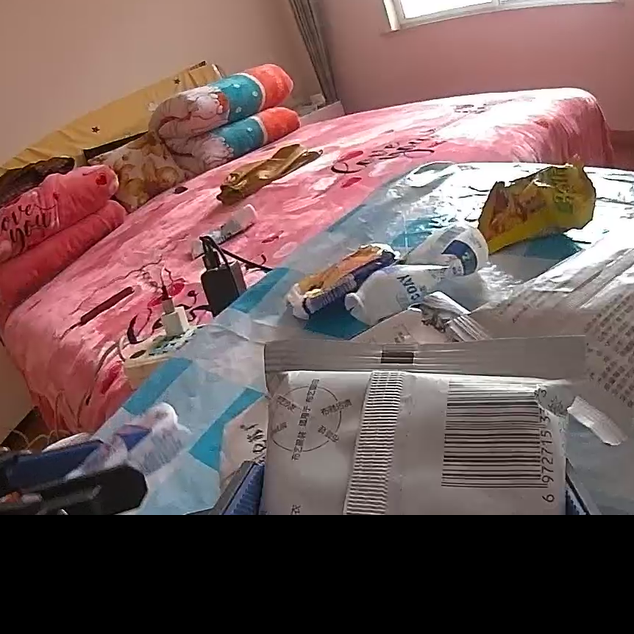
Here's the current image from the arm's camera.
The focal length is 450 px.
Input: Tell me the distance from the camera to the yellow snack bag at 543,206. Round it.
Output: 0.3 metres
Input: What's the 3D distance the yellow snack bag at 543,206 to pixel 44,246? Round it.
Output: 1.7 metres
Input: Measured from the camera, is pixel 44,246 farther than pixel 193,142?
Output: No
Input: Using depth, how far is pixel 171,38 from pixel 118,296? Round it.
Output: 2.2 metres
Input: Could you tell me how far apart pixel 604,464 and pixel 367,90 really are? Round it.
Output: 3.2 metres
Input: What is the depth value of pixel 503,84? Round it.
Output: 2.5 metres
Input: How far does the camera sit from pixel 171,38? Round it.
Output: 2.5 metres
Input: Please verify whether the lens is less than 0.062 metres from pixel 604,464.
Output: No
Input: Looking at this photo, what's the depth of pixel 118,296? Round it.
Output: 0.9 metres
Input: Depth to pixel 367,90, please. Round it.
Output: 3.1 metres
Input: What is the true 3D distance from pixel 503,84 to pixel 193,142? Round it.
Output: 1.8 metres
